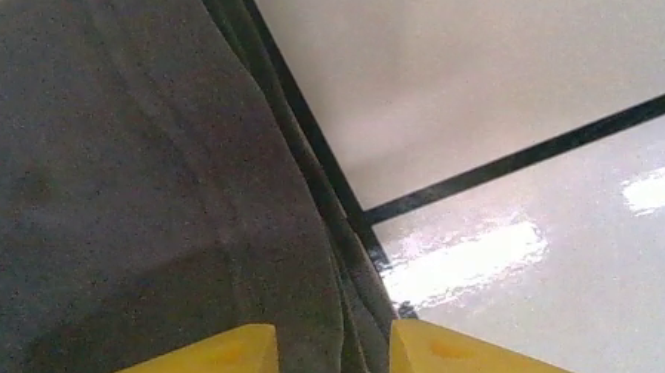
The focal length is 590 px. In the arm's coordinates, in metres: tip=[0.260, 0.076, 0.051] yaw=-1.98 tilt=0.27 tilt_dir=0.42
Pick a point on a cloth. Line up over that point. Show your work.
Cloth: pixel (89, 190)
Spot straight below the gripper: (369, 235)
Offset right in the image ≈ -0.064 m
Offset up in the image ≈ 0.010 m
Image right, in the arm's axes = (cos(yaw), sin(yaw)) = (cos(-1.98), sin(-1.98)) = (-0.398, -0.917)
Image up, in the arm's axes = (-sin(yaw), cos(yaw)) = (0.917, -0.398)
Move = offset right · image right + offset up · image up = -0.064 · (-0.398, -0.917) + 0.010 · (0.917, -0.398) = (0.035, 0.055) m
Goal = tip + move = (0.260, 0.076) + (0.035, 0.055) = (0.295, 0.131) m
Length of the move = √(0.035² + 0.055²) = 0.065 m
Lined up before moving (within 0.02 m)? 0.065 ≥ 0.02, so no
